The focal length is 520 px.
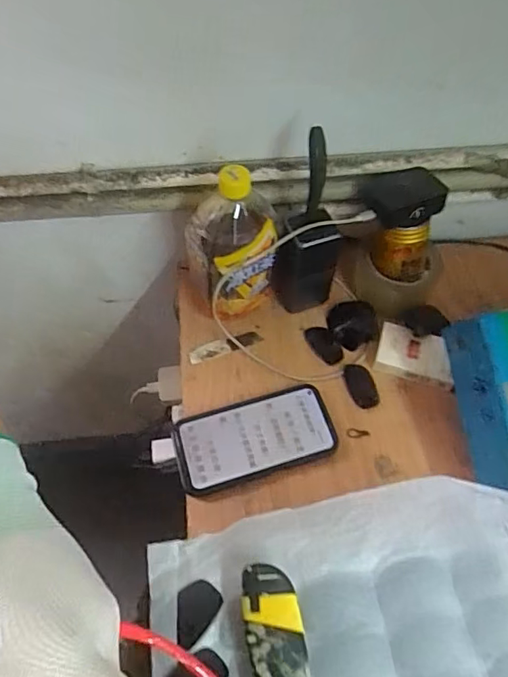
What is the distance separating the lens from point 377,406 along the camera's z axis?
1.894 ft

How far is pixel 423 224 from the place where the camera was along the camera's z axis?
1.844 feet

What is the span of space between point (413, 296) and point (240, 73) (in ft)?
1.076

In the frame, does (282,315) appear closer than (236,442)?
No

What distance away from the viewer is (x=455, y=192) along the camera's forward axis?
629 mm

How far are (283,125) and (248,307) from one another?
0.208m

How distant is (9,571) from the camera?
194 millimetres

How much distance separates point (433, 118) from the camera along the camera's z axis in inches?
21.95

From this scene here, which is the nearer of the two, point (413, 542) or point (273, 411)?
point (413, 542)

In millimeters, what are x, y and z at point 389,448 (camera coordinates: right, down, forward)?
(144, 116, 562)

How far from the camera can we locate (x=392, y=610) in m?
0.384

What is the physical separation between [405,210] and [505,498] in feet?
0.977

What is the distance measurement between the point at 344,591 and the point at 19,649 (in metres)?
0.264

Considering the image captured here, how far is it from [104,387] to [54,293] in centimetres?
28.9

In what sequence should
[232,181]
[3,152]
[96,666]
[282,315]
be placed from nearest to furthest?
[96,666] → [232,181] → [3,152] → [282,315]

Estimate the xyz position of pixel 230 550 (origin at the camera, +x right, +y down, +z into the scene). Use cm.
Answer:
(-1.7, 15.8, 40.3)

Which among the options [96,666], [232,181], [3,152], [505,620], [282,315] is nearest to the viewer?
[96,666]

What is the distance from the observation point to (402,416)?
0.578 metres

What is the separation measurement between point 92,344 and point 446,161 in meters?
0.618

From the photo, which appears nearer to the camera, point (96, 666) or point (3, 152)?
point (96, 666)

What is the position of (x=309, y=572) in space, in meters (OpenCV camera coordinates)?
(0.040, 0.170, 0.393)

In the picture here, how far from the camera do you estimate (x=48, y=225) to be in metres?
0.580

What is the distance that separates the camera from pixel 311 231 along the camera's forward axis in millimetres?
540
